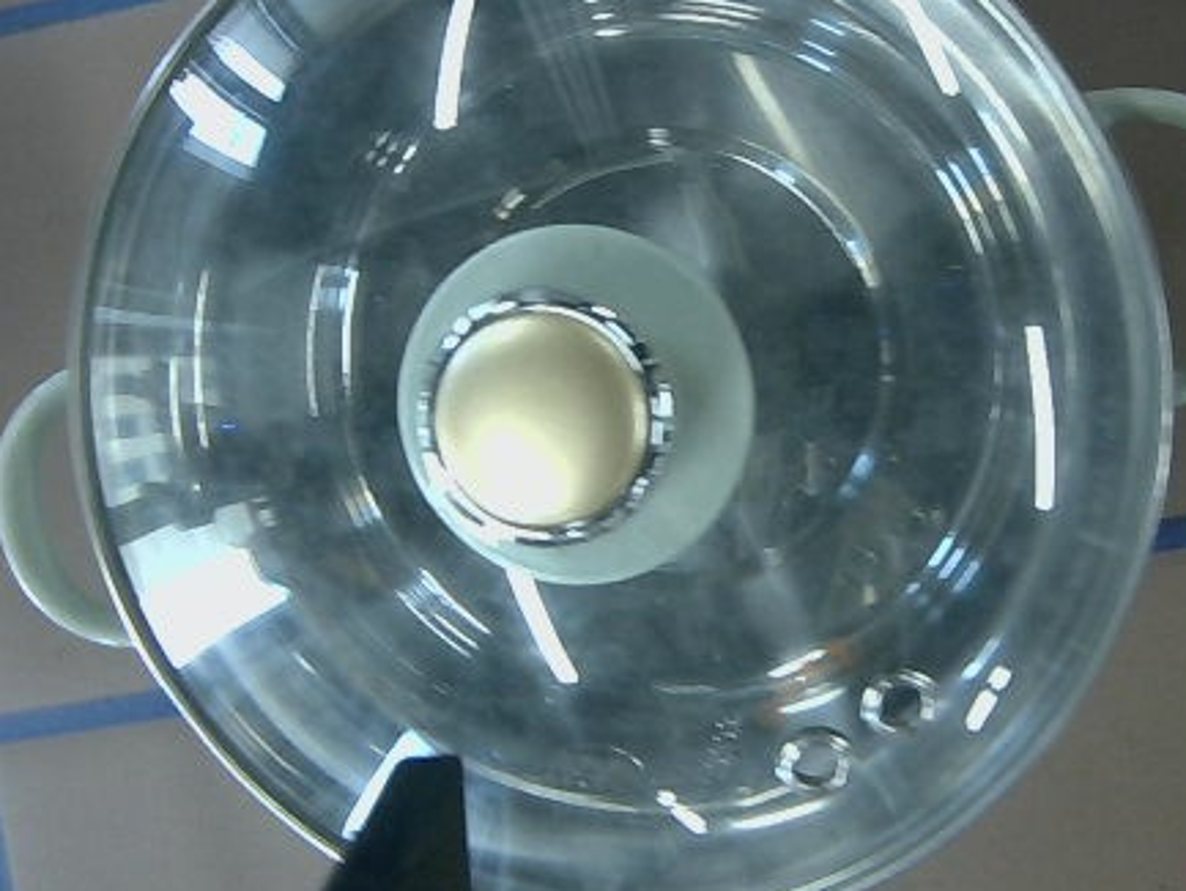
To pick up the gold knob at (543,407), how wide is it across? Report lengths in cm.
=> Probably around 4 cm.
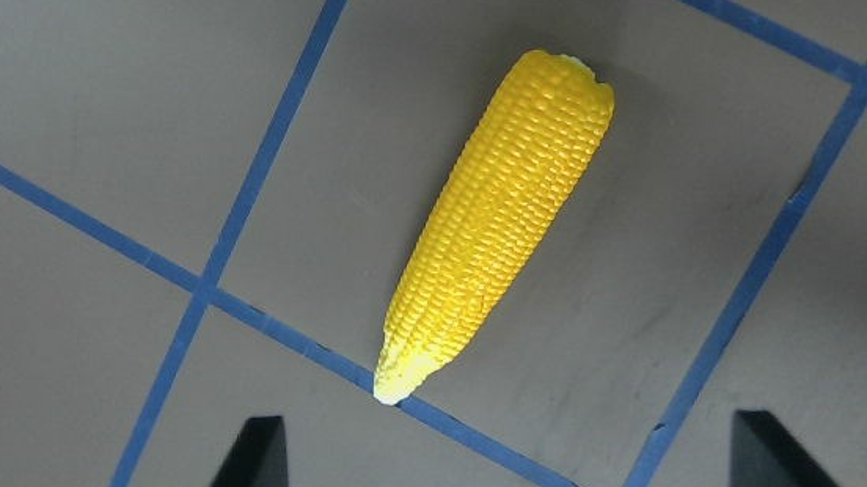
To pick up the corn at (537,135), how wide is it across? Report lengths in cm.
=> Probably around 5 cm.
